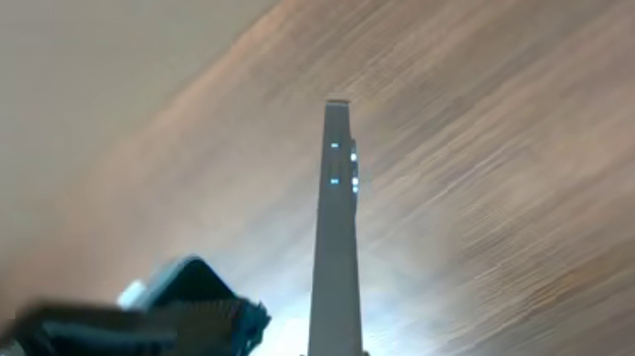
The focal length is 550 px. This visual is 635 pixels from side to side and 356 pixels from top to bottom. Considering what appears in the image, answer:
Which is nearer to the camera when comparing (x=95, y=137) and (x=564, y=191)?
(x=564, y=191)

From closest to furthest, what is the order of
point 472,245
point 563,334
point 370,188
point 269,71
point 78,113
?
point 563,334 → point 472,245 → point 370,188 → point 269,71 → point 78,113

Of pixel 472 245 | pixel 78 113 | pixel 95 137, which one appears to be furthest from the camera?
pixel 95 137

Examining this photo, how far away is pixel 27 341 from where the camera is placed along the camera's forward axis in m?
0.137

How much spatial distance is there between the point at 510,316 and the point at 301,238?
19.3 cm

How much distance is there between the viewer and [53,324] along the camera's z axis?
0.461 feet

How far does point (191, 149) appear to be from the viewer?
1.969 ft

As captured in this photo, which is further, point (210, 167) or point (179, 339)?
point (210, 167)

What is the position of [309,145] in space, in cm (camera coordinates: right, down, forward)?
(-0.7, -2.9, 50.9)

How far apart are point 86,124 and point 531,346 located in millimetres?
509

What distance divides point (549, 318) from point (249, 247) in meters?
0.276

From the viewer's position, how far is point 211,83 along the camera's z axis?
0.605 meters

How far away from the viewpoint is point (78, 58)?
544 mm

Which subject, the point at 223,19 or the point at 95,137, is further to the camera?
the point at 95,137

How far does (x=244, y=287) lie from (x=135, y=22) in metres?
0.275

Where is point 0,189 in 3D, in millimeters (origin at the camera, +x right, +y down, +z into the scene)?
(-375, 14, 657)

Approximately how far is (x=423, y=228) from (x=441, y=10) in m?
0.186

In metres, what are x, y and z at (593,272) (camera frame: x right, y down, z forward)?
(0.181, 0.062, 0.351)

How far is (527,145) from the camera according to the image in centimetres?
39.5

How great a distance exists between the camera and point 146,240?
0.608 m

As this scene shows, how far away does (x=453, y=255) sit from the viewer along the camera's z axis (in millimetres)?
408

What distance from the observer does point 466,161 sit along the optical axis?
16.50 inches

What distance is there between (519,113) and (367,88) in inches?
5.43
